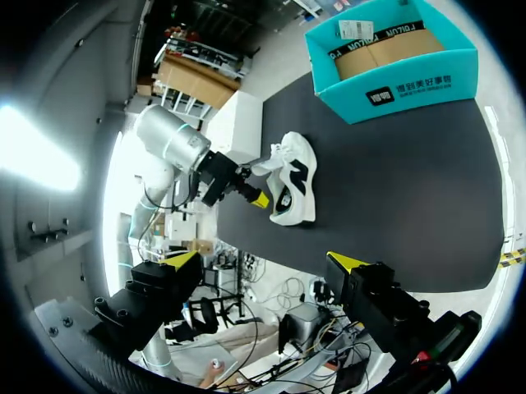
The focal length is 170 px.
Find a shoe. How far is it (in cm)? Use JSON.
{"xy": [291, 164], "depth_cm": 46.9}
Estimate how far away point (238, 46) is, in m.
2.992
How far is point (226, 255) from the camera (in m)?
2.239
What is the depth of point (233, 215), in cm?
85.7
